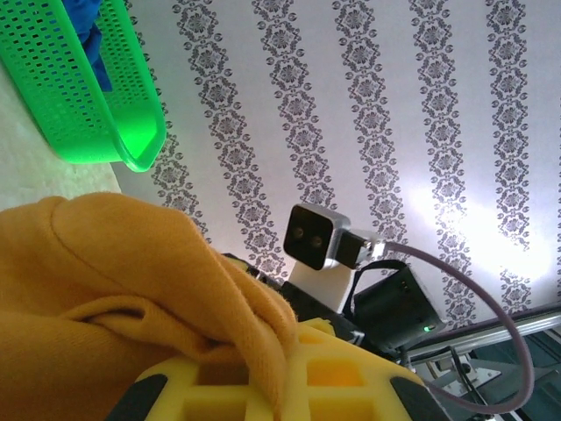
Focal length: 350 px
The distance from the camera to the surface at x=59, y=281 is 8.3 cm.
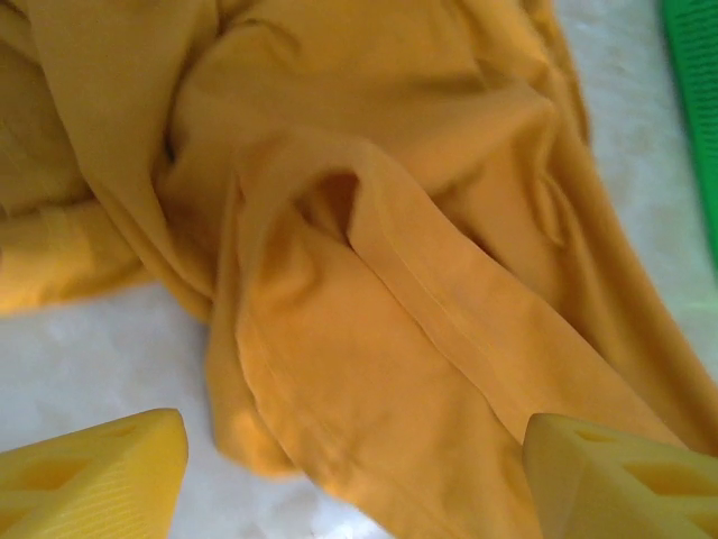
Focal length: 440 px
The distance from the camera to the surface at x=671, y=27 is 38.5 cm.
